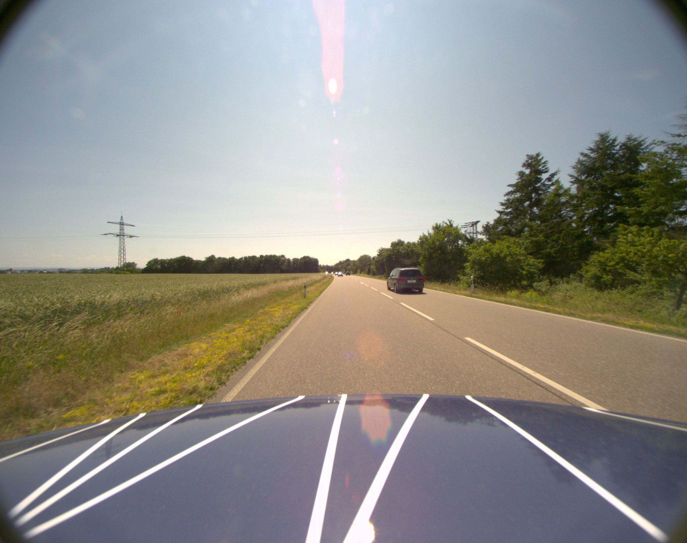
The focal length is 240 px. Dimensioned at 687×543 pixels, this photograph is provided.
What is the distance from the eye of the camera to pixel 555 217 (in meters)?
22.9

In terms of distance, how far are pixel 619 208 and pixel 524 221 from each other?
8480 millimetres

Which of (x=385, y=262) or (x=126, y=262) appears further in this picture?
(x=126, y=262)

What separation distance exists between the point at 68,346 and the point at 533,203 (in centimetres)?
3365

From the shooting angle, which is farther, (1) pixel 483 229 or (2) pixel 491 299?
(1) pixel 483 229

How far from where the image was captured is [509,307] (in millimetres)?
10062

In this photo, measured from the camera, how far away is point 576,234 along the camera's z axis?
1977cm

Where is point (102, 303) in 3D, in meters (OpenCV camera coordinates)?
(-7.45, 0.92, 7.43)

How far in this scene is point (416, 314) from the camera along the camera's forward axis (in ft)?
29.9

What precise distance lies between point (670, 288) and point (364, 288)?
1682 centimetres

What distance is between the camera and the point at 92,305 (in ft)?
23.2

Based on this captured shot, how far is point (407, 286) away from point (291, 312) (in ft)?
22.4

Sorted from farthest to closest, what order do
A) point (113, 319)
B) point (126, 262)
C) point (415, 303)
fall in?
point (126, 262), point (415, 303), point (113, 319)

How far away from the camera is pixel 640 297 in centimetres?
1206

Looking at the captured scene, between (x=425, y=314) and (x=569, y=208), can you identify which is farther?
(x=569, y=208)

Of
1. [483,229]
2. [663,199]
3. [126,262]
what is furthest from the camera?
[126,262]

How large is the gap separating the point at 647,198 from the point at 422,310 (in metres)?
16.4

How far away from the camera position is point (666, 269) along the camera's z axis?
8.73m

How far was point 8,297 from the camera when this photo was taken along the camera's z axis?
11793 millimetres

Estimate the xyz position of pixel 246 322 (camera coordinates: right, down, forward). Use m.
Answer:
(-3.50, 1.71, 8.61)

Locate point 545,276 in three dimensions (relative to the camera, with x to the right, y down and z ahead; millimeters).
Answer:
(18849, 248, 22648)

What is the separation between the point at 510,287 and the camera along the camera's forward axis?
18182 millimetres

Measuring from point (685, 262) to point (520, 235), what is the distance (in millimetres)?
20282
